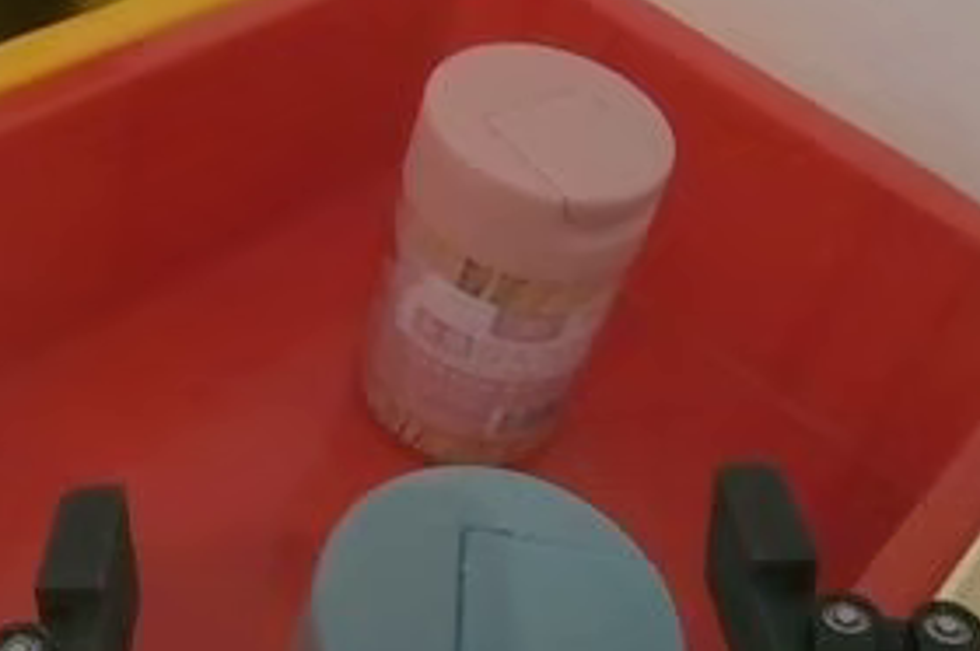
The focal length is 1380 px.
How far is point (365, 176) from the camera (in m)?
0.36
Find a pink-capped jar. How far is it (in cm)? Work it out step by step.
Position in the image: (544, 152)
Edges: (398, 227), (617, 288)
Span in pixels = √((617 - 398)² + (288 - 227)²) = 227 px
Real span ≈ 4.4 cm
Distance from the camera = focal length · real span / span in pixels = 1380 · 4.4 / 227 = 26.7 cm
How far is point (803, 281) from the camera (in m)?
0.31
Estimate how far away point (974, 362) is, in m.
0.29
